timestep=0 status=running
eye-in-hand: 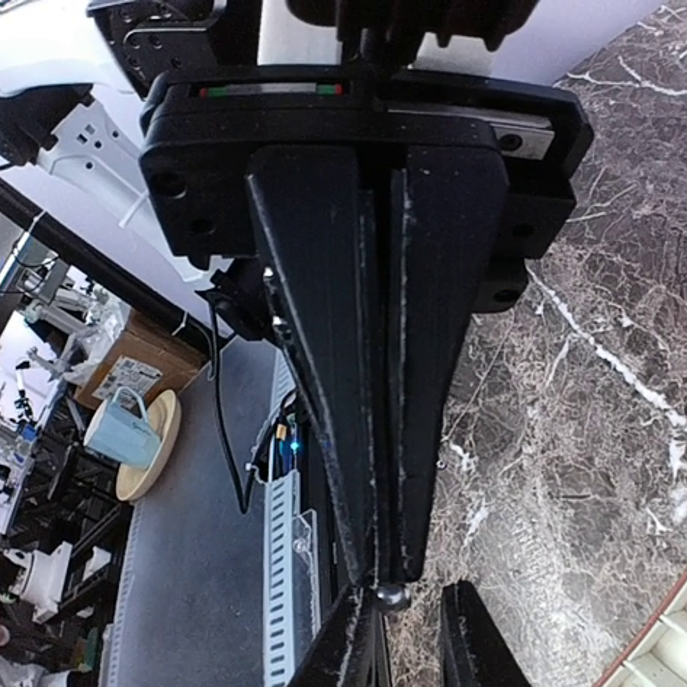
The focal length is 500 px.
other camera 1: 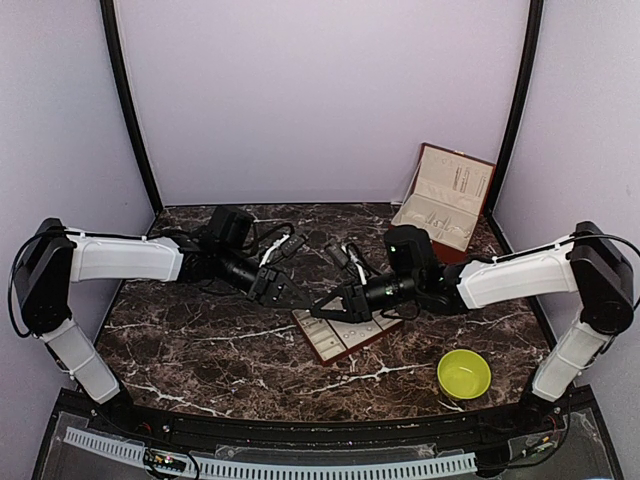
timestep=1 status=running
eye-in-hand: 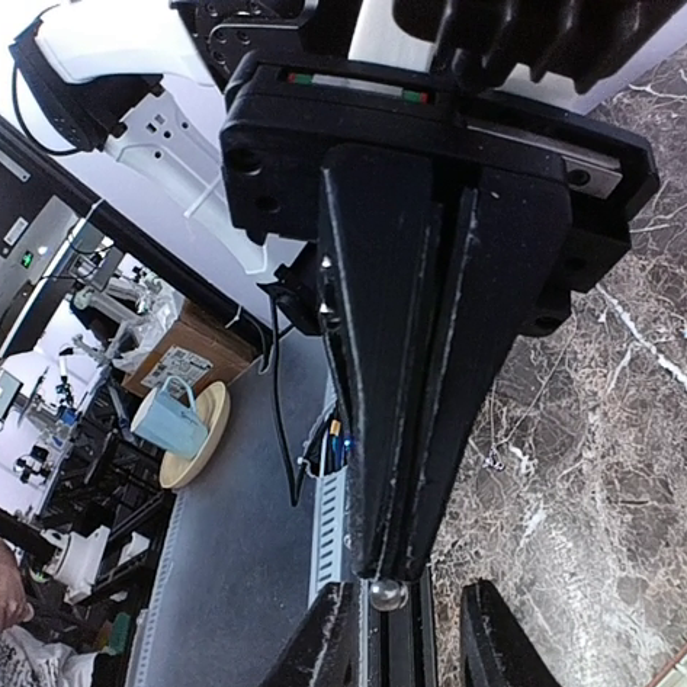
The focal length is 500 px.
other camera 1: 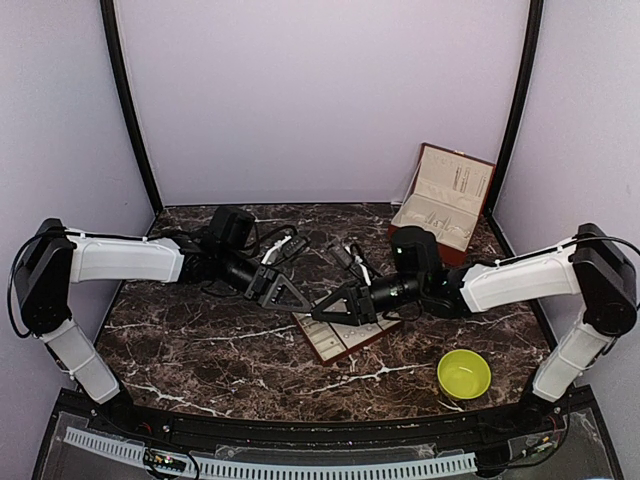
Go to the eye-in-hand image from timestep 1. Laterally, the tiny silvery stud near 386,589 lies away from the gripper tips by 4 millimetres to the left.
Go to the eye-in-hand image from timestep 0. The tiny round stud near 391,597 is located 12 millimetres from the end effector's fingertips.
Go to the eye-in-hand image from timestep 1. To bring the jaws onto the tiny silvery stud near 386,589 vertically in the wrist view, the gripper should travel 7 millimetres up.
